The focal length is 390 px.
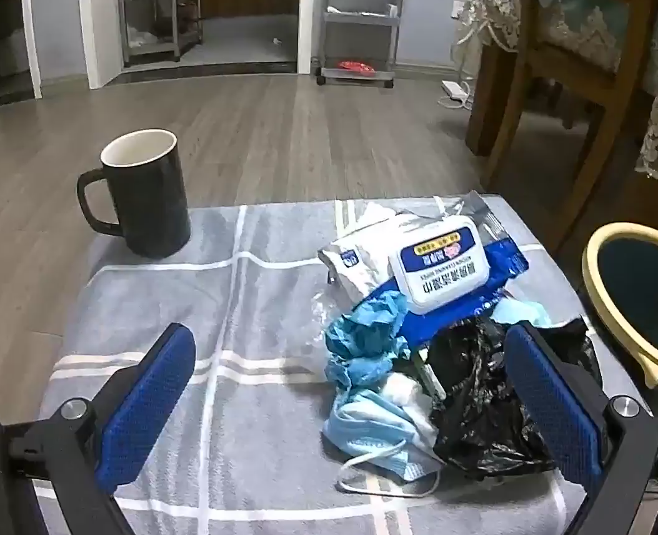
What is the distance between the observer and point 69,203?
864mm

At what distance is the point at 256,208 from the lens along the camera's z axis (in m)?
0.456

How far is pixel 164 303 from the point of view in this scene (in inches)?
13.62

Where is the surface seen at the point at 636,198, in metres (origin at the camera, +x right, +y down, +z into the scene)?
(0.515, -0.099, 0.487)

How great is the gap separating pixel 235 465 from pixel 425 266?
0.676 feet

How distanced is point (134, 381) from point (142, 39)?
8.521ft

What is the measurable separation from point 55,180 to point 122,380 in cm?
121.6

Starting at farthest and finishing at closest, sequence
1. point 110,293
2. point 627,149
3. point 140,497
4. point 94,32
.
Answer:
point 94,32
point 627,149
point 110,293
point 140,497

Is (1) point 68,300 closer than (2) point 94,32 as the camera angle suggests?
Yes

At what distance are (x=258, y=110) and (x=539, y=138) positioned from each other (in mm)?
1092

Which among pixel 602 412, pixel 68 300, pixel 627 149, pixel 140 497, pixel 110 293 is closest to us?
pixel 602 412

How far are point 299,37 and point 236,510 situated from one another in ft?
5.958

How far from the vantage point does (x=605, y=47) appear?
510 mm

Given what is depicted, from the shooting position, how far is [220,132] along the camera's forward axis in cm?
116.8

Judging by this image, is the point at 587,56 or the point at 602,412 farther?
the point at 587,56

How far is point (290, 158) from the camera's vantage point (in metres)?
1.040

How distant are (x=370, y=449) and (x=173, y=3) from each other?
2327mm

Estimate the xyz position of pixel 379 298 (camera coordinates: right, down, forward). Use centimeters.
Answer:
(3.4, 2.1, 25.7)

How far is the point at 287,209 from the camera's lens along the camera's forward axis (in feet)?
1.509

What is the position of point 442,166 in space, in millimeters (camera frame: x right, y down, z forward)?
(326, -288, 1049)

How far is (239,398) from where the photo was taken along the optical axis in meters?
0.281

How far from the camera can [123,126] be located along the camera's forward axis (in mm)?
1233
